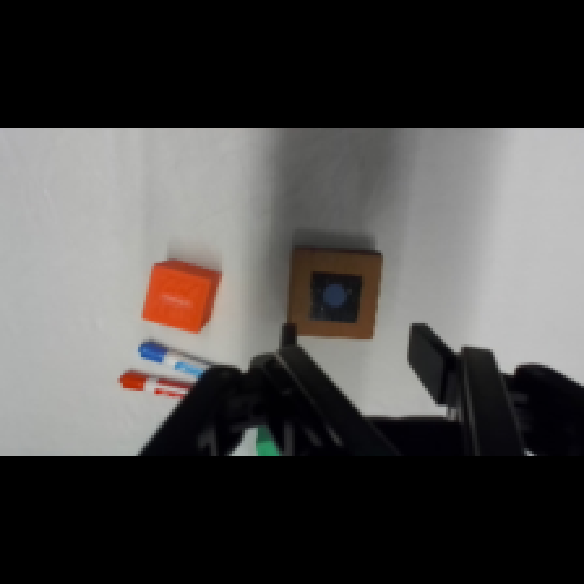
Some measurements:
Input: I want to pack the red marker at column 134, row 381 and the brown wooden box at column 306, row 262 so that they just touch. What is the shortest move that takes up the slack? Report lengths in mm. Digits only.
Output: 142
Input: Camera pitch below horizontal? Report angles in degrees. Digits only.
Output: 80
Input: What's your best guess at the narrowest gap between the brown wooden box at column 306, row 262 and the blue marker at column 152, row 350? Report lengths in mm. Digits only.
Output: 112
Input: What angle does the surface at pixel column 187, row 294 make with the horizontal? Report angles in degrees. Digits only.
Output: 1
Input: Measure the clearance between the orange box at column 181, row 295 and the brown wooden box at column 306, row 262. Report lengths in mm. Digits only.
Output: 71
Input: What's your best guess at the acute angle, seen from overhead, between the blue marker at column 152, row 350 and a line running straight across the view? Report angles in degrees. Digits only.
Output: 24
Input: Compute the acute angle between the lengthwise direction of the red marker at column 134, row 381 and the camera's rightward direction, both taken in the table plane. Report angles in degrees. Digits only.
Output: 15
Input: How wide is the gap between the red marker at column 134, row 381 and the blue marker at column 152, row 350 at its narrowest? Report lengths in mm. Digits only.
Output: 12
